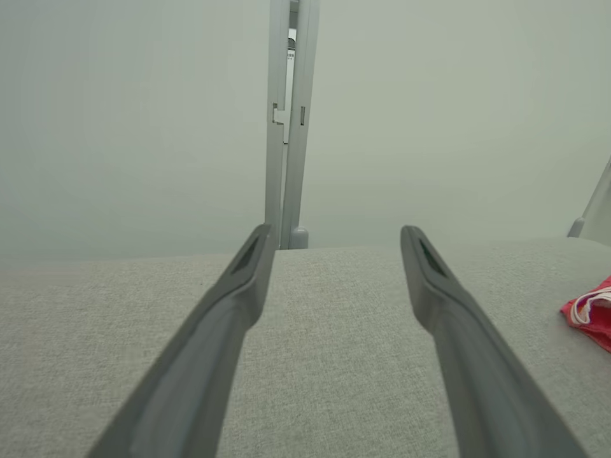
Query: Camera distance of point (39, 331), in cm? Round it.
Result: 24 cm
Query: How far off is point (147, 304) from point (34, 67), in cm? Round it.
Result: 46 cm
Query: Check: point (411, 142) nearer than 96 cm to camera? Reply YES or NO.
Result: YES
